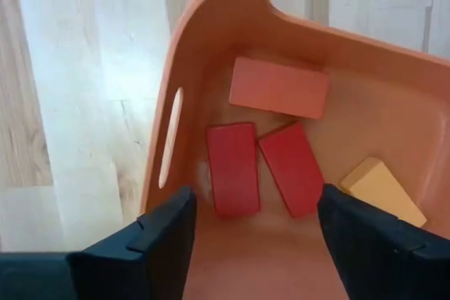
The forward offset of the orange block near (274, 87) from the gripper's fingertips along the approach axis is 0.08 meters.
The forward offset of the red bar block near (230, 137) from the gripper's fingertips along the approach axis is 0.07 meters.
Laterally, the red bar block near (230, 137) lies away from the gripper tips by 0.01 meters to the left.
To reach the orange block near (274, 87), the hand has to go right.
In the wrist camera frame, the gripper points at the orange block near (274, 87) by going up.
